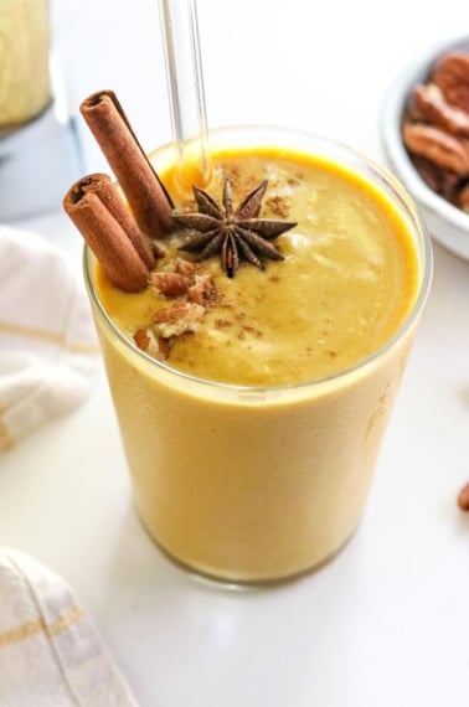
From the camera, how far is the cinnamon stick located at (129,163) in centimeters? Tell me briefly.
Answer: 35.9 centimeters from the camera.
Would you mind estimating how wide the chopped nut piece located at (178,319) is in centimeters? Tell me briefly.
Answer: Approximately 0.8 centimeters.
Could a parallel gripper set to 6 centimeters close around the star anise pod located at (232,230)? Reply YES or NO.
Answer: YES
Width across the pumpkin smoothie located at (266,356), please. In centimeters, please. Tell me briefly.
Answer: Approximately 7.6 centimeters.
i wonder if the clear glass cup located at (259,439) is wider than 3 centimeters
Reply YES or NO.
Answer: YES
